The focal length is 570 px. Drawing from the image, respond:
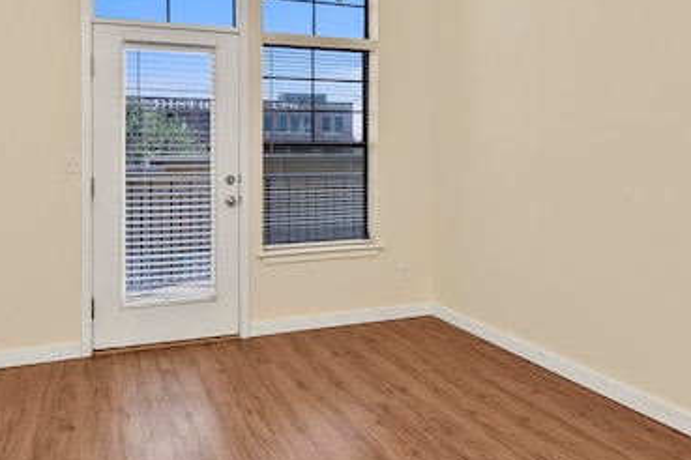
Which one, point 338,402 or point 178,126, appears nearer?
point 338,402

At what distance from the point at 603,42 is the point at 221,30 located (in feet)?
7.73

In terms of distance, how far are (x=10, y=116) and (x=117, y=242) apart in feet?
3.26

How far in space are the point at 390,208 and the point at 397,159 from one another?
0.38 m

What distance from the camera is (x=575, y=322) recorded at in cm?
334

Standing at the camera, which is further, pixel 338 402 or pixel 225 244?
pixel 225 244

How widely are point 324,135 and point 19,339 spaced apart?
2.45m

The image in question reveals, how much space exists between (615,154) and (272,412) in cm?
219

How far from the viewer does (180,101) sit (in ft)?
12.3

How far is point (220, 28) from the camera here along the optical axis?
375 centimetres

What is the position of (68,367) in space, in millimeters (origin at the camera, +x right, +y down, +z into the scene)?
(-1686, 826, 3483)

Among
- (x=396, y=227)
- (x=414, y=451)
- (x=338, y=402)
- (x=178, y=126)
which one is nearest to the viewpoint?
(x=414, y=451)

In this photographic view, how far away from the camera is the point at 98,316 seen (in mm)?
3681

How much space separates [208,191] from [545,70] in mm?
2289

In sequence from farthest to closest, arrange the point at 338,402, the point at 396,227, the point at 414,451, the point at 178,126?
1. the point at 396,227
2. the point at 178,126
3. the point at 338,402
4. the point at 414,451

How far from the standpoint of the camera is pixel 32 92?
11.0 ft

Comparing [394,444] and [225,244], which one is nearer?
[394,444]

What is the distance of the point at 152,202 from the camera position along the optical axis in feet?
12.2

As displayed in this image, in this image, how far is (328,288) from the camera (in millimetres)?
4344

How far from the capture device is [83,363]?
355cm

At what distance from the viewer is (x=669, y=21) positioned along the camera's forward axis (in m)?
2.65

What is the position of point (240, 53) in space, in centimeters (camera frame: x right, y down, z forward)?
(-73, -123, 384)

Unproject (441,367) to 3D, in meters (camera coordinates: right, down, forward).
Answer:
(0.57, 0.81, 3.55)
